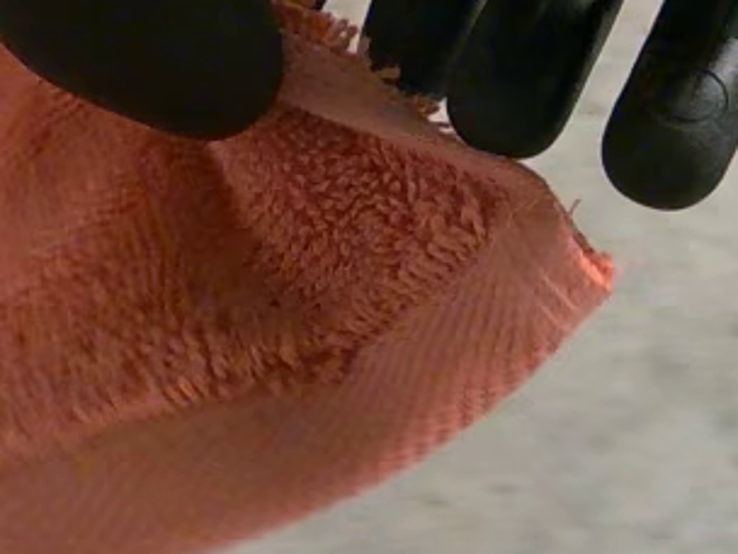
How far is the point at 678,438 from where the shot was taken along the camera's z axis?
475 millimetres

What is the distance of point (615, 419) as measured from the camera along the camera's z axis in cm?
47.7

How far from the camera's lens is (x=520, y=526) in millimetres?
483

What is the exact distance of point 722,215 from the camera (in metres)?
0.47

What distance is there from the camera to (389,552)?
488 mm
